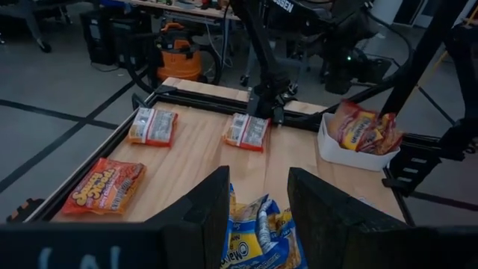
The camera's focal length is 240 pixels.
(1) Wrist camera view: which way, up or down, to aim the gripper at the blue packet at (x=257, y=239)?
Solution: down
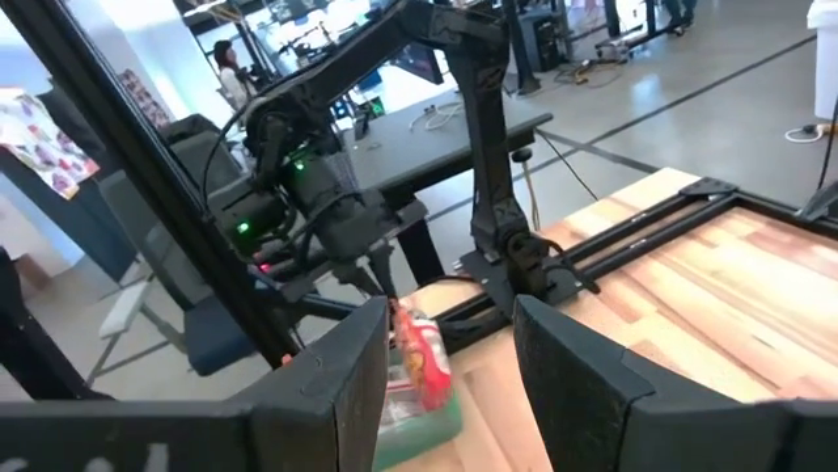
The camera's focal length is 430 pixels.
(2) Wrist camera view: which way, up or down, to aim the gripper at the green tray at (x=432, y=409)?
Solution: down
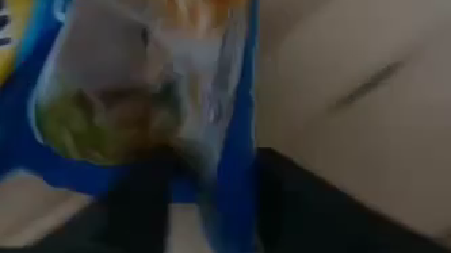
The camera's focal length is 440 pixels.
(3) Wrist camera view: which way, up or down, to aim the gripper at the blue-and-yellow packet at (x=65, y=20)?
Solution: up
